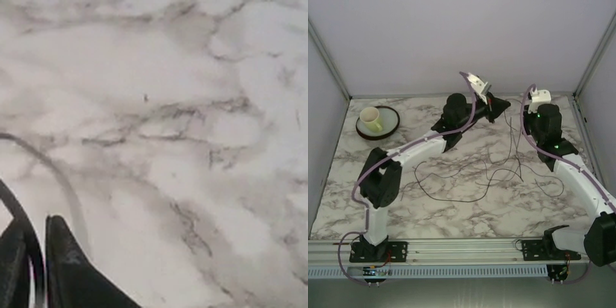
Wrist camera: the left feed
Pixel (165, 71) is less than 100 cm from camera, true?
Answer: yes
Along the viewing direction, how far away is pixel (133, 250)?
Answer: around 39.3 cm
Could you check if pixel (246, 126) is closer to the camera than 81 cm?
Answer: yes
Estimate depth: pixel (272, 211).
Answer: around 42.3 cm
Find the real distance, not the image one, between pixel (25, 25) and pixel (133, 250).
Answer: around 18.3 cm
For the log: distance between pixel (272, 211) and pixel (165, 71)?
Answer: around 12.3 cm
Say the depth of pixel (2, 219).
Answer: around 38.1 cm
